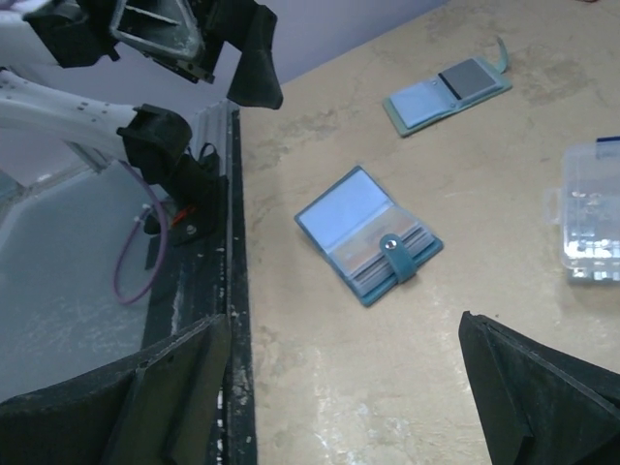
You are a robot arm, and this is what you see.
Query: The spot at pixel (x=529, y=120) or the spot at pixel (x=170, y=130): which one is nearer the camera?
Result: spot at pixel (x=529, y=120)
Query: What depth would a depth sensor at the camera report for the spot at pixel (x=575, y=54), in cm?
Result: 52
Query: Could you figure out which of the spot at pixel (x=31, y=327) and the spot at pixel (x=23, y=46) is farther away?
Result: spot at pixel (x=31, y=327)
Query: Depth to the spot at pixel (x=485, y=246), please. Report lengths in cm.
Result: 40
